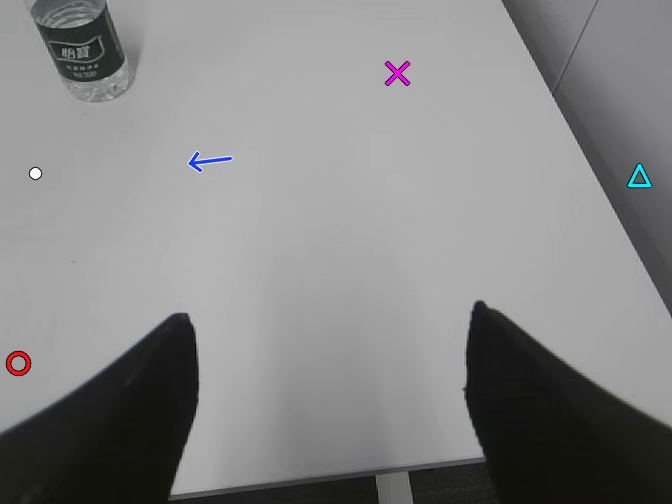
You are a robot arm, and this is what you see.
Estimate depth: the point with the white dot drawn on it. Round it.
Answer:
About 0.42 m
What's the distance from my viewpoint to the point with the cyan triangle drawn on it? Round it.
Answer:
About 0.50 m
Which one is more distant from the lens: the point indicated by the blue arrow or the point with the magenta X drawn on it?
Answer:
The point with the magenta X drawn on it
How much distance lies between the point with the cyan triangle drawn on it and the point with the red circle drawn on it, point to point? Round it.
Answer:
About 0.54 m
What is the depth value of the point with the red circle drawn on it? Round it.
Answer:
About 0.33 m
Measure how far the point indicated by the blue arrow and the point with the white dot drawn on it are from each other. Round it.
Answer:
About 0.12 m
